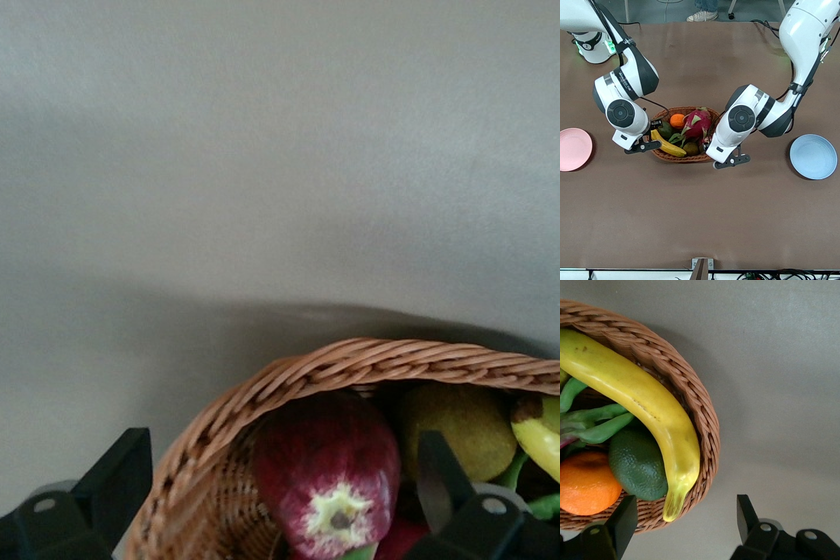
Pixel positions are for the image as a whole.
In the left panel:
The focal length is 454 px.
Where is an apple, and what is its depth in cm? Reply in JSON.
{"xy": [327, 489], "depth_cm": 18.5}
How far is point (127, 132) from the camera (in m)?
0.220
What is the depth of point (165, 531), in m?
0.208
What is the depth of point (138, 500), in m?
0.141
